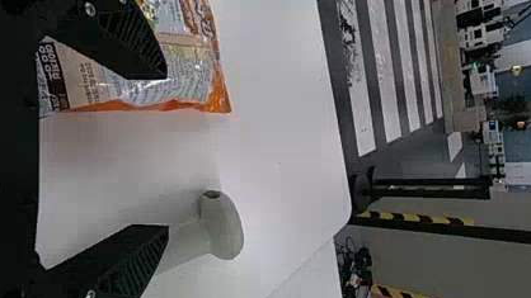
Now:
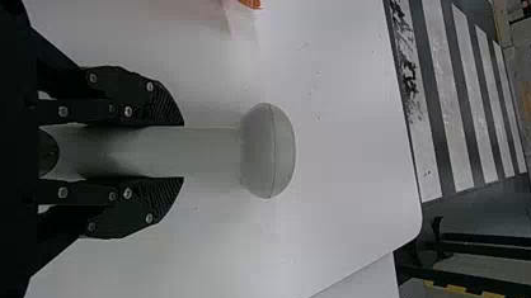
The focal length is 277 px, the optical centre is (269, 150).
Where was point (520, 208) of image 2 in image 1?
[435, 148]
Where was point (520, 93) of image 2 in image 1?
[442, 45]
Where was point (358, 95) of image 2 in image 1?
[306, 135]
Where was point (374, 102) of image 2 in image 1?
[317, 135]
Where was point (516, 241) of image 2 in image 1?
[428, 181]
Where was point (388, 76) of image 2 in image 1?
[327, 110]
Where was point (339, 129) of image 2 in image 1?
[294, 168]
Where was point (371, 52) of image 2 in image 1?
[314, 95]
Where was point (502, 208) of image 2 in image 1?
[422, 151]
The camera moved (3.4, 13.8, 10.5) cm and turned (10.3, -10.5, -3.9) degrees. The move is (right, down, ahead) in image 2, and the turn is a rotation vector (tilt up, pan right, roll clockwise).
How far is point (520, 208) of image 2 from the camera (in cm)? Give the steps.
In image 1: (435, 148)
Lens distortion: small
Corrected for the turn = (435, 148) rotated by (-10.3, 10.5, 3.9) degrees = (516, 217)
Shift in y = 217 − 208 = 9 px, too small to triangulate
Depth ≈ 363.2 cm
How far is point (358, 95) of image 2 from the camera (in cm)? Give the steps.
In image 1: (306, 135)
Lens distortion: small
Corrected for the turn = (306, 135) rotated by (-10.3, 10.5, 3.9) degrees = (359, 190)
Shift in y = 190 − 95 = 95 px
Pixels from centre = 190 − 150 = 40 px
Depth = (focal length × move down − pixels from centre × move ahead) / shift = (277 × 13.8 − 40 × 10.5) / 95 = (3822.6 − 420) / 95 = 3402.6 / 95 = 35.8 cm
